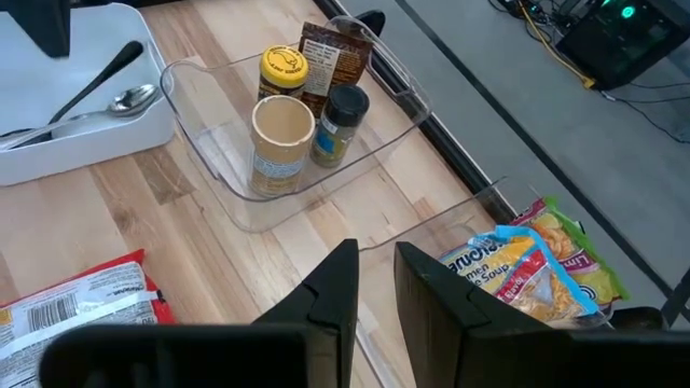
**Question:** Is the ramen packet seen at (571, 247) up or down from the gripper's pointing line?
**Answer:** Down.

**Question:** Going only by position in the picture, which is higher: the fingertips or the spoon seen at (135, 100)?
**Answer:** The spoon seen at (135, 100).

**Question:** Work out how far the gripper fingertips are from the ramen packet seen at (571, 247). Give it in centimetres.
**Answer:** 32.0 centimetres.

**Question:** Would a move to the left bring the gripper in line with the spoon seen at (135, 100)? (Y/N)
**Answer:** Y.

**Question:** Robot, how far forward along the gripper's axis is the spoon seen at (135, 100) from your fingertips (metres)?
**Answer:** 0.300 metres.

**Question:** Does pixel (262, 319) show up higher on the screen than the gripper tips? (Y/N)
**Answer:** N.

